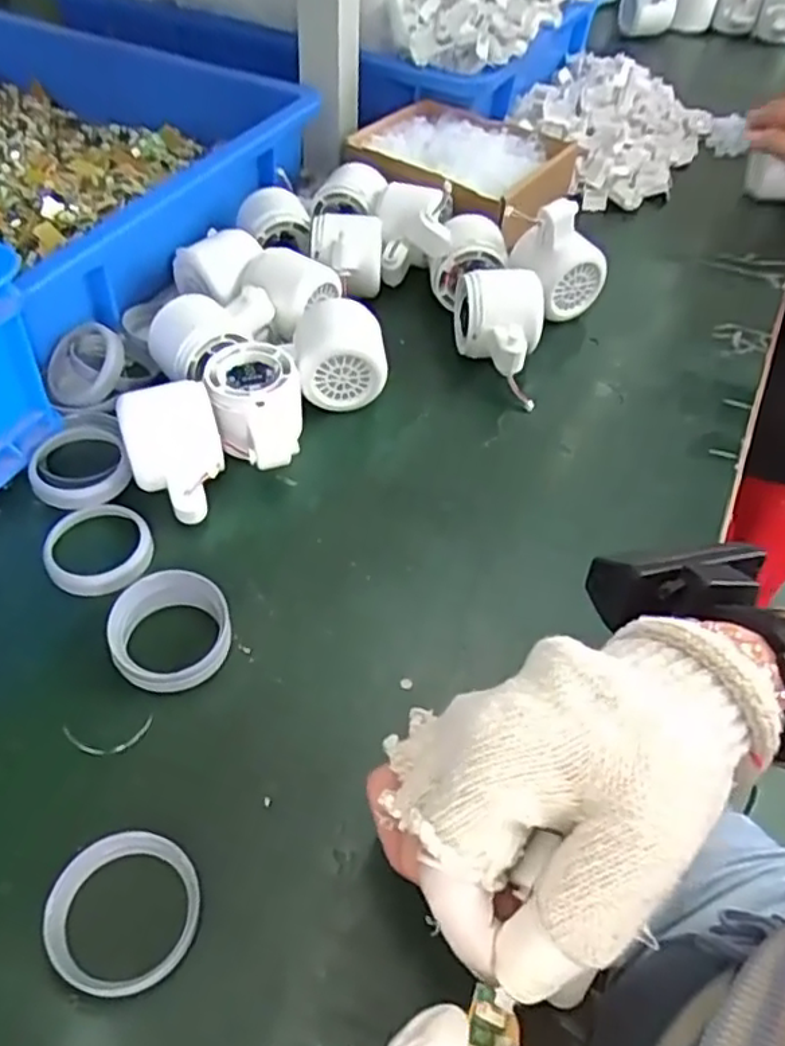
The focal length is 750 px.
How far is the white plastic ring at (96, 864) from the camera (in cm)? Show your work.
Edge pixels: (121, 832), (121, 1000)
Physical size: about 6.7 cm
Size in the image = 1000 - 832 = 168 px
Depth = focal length * physical size / size in the image = 750 * 6.7 / 168 = 29.9 cm
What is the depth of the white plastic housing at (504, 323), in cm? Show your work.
Edge pixels: (506, 268), (506, 377)
Physical size: about 7.5 cm
Size in the image = 377 - 268 = 109 px
Depth = focal length * physical size / size in the image = 750 * 7.5 / 109 = 51.6 cm
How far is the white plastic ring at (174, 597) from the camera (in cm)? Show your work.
Edge pixels: (106, 631), (232, 631)
Physical size: about 6.4 cm
Size in the image = 232 - 106 = 126 px
Depth = focal length * physical size / size in the image = 750 * 6.4 / 126 = 38.1 cm
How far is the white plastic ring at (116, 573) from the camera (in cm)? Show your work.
Edge pixels: (42, 550), (154, 550)
Physical size: about 6.2 cm
Size in the image = 154 - 42 = 112 px
Depth = focal length * physical size / size in the image = 750 * 6.2 / 112 = 41.5 cm
